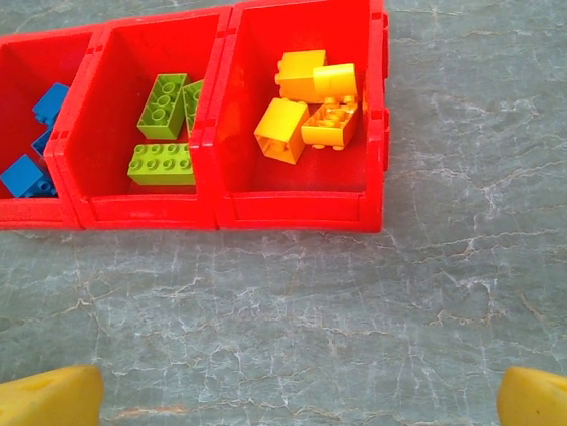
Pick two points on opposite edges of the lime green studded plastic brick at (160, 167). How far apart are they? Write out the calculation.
Real size ≈ 3.6 cm
Edges: (160, 143), (161, 185)
Size in pixels = √((161 − 160)² + (185 − 143)²) = 42 px
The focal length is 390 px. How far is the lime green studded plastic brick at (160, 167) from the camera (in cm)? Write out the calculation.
Distance = focal length × real size / size in pixels = 390 × 3.6 / 42 = 33.4 cm
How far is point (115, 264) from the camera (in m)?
0.338
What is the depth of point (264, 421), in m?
0.263
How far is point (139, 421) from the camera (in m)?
0.281
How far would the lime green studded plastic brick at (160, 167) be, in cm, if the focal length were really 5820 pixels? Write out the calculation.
Distance = focal length × real size / size in pixels = 5820 × 3.6 / 42 = 498.9 cm
